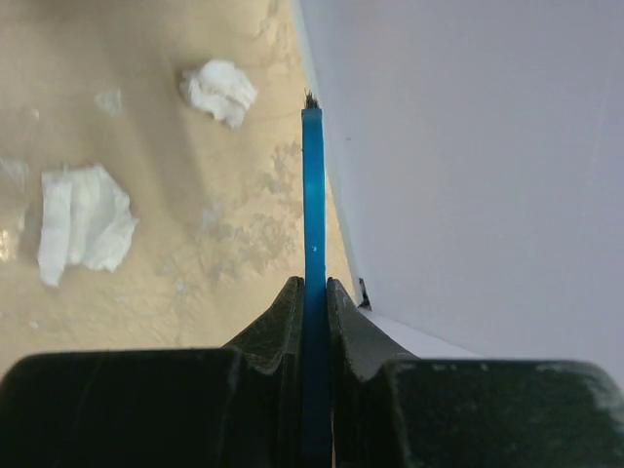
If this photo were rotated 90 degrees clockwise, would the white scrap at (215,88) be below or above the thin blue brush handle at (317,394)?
Above

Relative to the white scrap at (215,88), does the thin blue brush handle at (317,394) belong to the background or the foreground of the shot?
The foreground

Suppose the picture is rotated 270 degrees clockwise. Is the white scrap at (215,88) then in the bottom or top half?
Bottom

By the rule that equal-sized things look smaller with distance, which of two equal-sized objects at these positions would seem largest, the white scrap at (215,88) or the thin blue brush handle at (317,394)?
The thin blue brush handle

